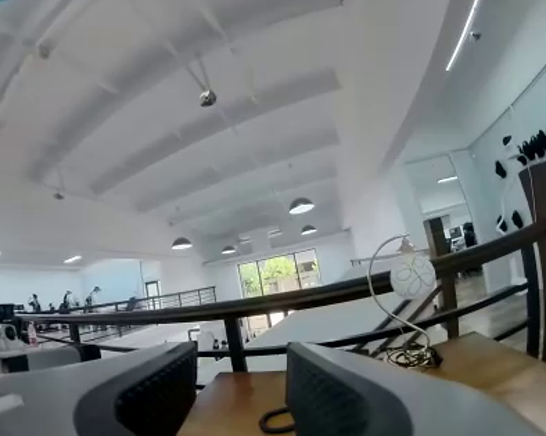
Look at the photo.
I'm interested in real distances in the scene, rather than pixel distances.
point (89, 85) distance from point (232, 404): 372 cm.
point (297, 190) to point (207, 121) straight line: 367 cm.
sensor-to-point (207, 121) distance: 362 cm.
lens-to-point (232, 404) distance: 51 cm.
